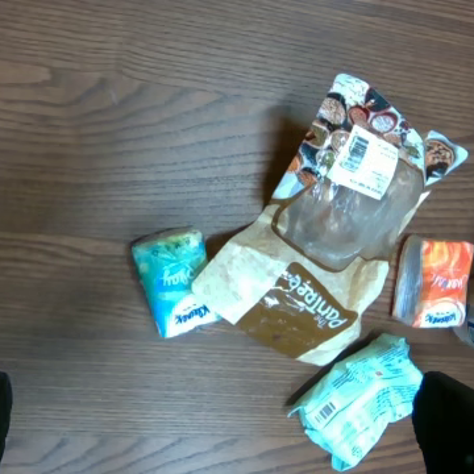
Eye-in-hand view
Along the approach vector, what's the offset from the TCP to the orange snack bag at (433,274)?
9 in
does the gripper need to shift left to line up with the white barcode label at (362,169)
no
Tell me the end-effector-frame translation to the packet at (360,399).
5 in to the right / 8 in down / 8 in forward
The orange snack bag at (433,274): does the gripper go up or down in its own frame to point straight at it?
down
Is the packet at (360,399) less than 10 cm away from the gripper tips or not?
no
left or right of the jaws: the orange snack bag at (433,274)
right
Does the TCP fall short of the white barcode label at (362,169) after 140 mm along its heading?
yes
